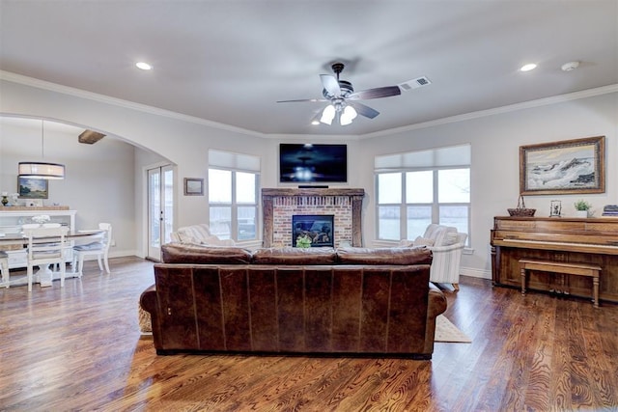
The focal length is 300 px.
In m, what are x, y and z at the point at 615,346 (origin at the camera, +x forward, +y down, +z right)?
(2.49, 1.18, 2.58)

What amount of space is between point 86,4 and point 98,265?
16.5ft

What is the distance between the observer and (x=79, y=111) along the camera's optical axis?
4012mm

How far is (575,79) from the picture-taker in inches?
142

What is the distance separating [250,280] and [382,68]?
2668 mm

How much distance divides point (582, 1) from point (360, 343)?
3.09 metres

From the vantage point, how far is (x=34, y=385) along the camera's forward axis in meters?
1.98

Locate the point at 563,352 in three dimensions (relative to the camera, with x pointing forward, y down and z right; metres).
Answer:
(2.40, 1.19, 2.06)

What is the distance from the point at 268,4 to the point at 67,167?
625cm

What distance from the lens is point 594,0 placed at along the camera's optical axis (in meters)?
2.22

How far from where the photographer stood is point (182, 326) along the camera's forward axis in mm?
2330

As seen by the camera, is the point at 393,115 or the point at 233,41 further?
the point at 393,115

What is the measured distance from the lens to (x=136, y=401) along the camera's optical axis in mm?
1812

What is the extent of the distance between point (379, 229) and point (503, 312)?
10.1ft

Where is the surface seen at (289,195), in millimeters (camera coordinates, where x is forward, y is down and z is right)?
(6156, -221, -411)

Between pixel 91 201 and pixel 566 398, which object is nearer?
pixel 566 398

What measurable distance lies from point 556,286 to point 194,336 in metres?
4.48

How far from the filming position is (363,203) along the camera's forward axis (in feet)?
20.8

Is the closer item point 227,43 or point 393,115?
point 227,43

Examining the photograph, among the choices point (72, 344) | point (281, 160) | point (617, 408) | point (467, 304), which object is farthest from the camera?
point (281, 160)

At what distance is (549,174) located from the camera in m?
4.25

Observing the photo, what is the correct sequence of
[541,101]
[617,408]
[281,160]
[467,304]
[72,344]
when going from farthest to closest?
[281,160]
[541,101]
[467,304]
[72,344]
[617,408]

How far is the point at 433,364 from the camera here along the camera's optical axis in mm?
2254
